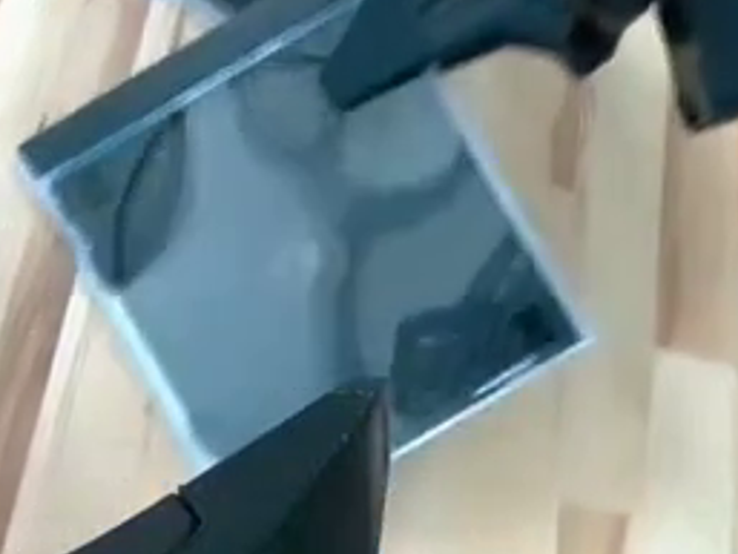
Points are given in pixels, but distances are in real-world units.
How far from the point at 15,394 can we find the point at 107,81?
4.24 inches

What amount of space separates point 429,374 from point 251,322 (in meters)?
0.057

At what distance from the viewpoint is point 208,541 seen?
69 mm

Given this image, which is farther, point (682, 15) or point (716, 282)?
point (716, 282)

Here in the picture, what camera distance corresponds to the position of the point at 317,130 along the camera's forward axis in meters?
0.288

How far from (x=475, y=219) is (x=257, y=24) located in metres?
0.087

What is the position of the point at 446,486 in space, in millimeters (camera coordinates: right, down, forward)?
(28, 75, 332)

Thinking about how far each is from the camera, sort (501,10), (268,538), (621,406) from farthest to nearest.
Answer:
(621,406) → (501,10) → (268,538)

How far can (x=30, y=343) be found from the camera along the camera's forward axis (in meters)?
0.302

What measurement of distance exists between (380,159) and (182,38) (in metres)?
0.099

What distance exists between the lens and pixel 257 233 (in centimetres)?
29.2

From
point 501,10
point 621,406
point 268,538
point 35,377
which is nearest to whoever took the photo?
point 268,538

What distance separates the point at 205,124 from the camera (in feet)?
0.946

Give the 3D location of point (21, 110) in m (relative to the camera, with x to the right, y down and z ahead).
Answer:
(-0.109, -0.054, 0.318)

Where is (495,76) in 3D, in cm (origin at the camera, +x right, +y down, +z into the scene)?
(5.3, -8.3, 38.3)

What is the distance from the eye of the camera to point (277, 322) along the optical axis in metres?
0.295

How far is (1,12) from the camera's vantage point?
32.4cm

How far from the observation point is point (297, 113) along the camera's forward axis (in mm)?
287

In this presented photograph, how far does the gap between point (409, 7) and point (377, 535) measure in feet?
0.652

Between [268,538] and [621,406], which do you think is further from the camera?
[621,406]

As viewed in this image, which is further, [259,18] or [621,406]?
[621,406]

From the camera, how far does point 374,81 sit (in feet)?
0.906

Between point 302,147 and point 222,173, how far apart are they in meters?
0.025
